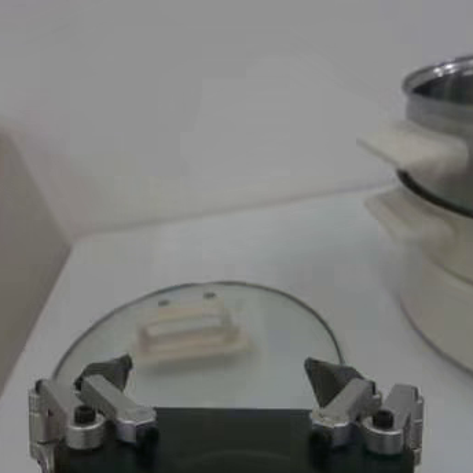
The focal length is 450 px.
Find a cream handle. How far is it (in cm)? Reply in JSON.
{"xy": [424, 151], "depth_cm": 30.3}
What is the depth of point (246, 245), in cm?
63.0
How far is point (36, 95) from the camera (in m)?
0.66
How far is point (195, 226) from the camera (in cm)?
71.0
